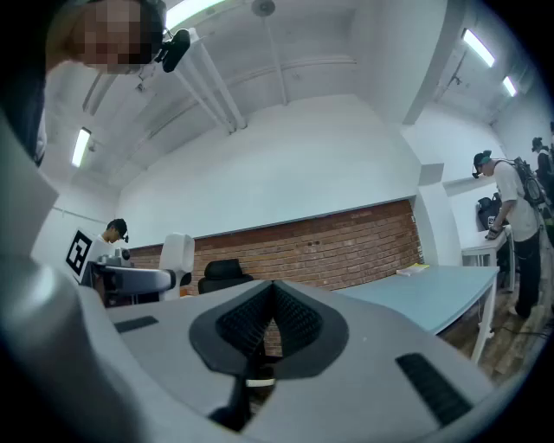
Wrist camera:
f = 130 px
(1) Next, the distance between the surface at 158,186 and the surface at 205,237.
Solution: 144 centimetres
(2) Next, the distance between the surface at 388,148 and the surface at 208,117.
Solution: 237 centimetres
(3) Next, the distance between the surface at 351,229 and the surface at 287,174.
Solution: 79 centimetres
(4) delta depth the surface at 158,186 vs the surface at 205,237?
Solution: 40 centimetres
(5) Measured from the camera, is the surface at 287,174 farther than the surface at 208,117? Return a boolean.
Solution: False
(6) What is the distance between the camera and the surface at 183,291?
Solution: 122 centimetres
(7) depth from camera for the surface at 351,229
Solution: 109 centimetres
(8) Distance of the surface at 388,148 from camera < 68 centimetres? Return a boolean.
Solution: False
